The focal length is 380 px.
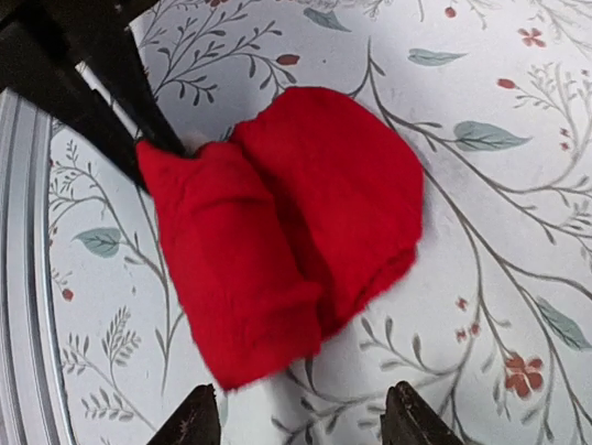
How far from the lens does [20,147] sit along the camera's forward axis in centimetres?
21.0

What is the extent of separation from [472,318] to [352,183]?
0.203ft

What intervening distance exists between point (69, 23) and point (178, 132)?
86 millimetres

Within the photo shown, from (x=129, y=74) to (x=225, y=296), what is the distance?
7.3cm

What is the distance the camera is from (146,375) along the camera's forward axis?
136mm

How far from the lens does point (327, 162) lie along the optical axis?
13.0 centimetres

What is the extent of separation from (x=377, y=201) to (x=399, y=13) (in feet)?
0.344

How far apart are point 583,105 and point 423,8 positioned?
90 mm

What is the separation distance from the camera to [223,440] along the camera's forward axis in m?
0.121

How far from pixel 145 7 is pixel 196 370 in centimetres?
15.4

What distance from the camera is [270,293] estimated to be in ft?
0.319

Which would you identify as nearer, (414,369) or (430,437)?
(430,437)

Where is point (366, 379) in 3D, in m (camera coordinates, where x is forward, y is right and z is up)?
(0.116, 0.023, -0.052)

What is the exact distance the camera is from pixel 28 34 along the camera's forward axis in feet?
0.266

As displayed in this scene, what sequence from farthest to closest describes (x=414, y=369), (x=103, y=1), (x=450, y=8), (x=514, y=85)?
(x=450, y=8)
(x=514, y=85)
(x=414, y=369)
(x=103, y=1)

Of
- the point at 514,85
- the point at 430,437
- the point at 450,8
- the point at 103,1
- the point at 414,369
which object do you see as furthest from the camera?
the point at 450,8

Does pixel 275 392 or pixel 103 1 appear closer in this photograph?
pixel 103 1

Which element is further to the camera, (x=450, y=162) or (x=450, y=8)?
(x=450, y=8)

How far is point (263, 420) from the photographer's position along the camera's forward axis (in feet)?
0.394

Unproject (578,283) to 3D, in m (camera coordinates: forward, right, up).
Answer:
(0.105, 0.099, -0.022)

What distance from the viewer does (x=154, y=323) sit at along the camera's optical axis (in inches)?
5.60

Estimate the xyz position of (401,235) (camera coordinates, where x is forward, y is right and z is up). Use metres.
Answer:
(0.120, 0.035, -0.004)

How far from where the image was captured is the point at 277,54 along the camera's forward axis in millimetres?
170
